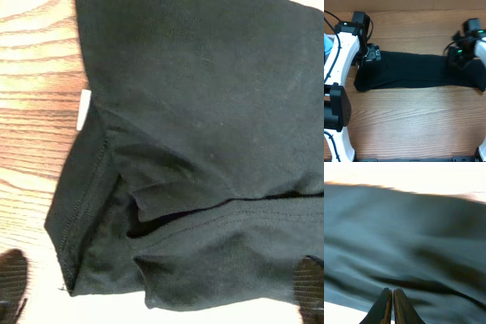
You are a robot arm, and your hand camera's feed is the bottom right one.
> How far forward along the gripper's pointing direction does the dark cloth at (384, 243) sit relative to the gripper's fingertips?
Approximately 7.9 cm
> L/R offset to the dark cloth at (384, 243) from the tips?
0.9 cm left
